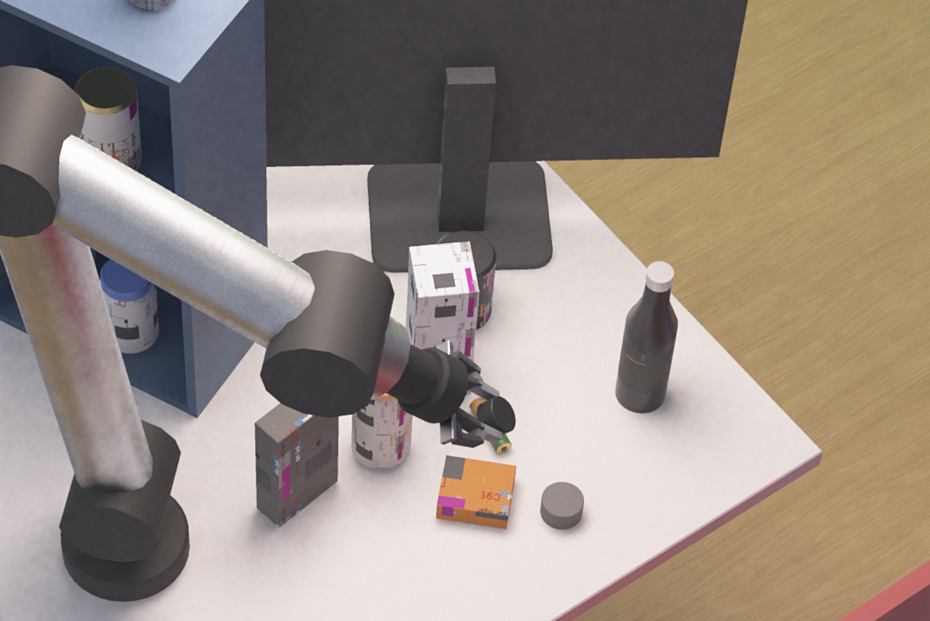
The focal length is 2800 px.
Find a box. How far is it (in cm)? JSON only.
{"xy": [476, 491], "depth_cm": 315.5}
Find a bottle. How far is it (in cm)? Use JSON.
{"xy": [648, 344], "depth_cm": 315.6}
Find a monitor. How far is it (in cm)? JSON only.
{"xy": [490, 103], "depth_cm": 321.6}
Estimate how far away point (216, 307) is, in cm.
260.1
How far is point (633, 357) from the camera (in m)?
3.185
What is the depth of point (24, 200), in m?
2.550
